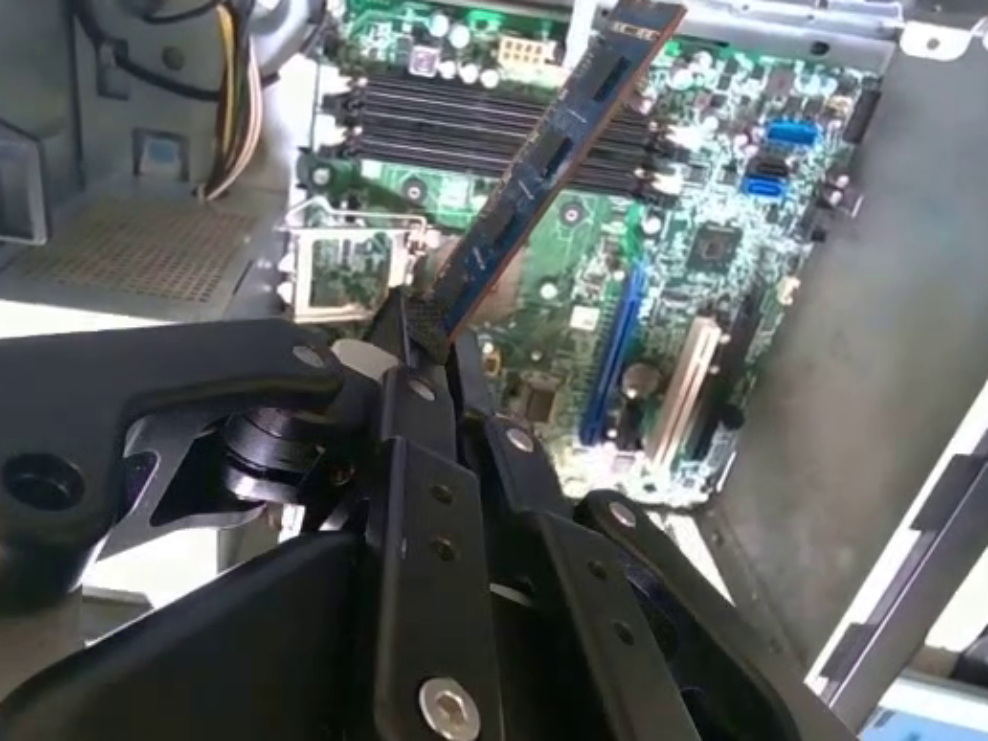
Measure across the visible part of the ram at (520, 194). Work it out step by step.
Physical size ~ 7.4 cm
Opposite edges: (419, 340), (655, 2)
Size in the image = sqrt((655 - 419)**2 + (340 - 2)**2) = 412 px
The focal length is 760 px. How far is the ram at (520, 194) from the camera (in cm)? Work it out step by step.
Distance from the camera = focal length * physical size / size in the image = 760 * 7.4 / 412 = 13.7 cm
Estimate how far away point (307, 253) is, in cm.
34.5
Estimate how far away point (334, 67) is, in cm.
32.5
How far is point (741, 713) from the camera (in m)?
0.09
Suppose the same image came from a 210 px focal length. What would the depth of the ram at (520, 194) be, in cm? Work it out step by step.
Distance from the camera = focal length * physical size / size in the image = 210 * 7.4 / 412 = 3.8 cm
